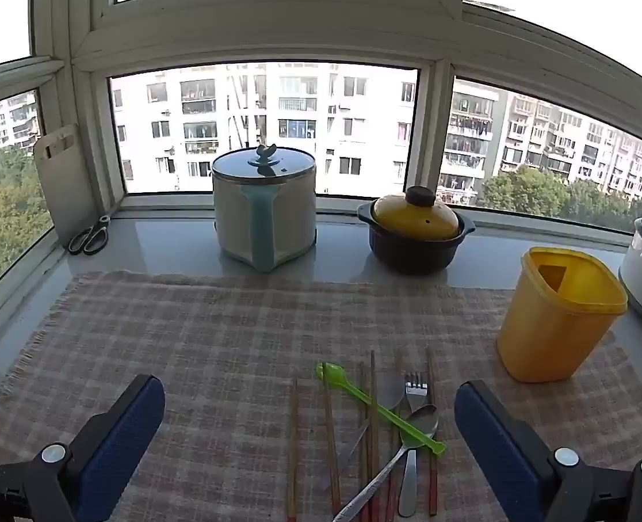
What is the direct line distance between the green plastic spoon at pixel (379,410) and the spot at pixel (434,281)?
27.1 cm
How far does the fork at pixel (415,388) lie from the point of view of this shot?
36.4 cm
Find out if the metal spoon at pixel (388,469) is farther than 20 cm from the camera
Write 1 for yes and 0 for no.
1
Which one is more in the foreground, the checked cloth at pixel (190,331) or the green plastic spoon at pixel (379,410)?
the green plastic spoon
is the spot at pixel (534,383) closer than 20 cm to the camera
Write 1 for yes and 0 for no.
0
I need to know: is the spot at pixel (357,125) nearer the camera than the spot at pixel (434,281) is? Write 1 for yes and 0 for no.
0
